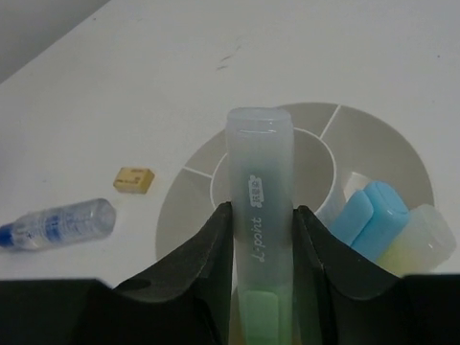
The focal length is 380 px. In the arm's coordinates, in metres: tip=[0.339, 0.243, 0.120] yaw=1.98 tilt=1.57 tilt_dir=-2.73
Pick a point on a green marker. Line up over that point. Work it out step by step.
Green marker: pixel (259, 216)
Going straight down, the gripper lands at: (264, 217)
Error right in the image ~ 0.002 m
Error up in the image ~ -0.007 m
Image right, in the arm's axes = (cos(yaw), sin(yaw)) = (cos(1.98), sin(1.98)) = (-0.398, 0.917)
Image up, in the arm's axes = (-sin(yaw), cos(yaw)) = (-0.917, -0.398)
Move = error right * image right + error up * image up = 0.002 * (-0.398, 0.917) + (-0.007) * (-0.917, -0.398) = (0.006, 0.005) m
Target = tip + move = (0.339, 0.243) + (0.006, 0.005) = (0.345, 0.248) m
Distance to move = sqrt(0.006**2 + 0.005**2) = 0.008 m
Already lined up (within 0.02 m)? 0.008 < 0.02, so yes
